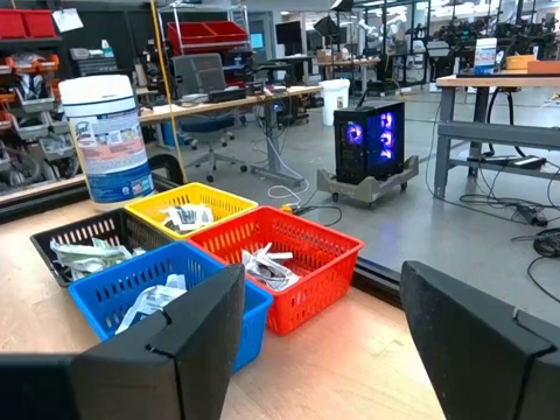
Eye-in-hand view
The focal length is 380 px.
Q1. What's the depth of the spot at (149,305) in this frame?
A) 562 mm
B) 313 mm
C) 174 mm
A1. B)

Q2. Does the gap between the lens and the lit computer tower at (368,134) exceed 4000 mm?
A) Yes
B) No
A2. B)

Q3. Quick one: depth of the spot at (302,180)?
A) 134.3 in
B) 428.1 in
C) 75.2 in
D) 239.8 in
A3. A)

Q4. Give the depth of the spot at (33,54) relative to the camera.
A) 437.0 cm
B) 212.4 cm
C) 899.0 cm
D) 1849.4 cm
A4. B)

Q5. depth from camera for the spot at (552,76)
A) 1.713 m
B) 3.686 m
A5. A)

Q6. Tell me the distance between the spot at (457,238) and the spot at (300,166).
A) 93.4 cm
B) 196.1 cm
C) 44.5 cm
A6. B)

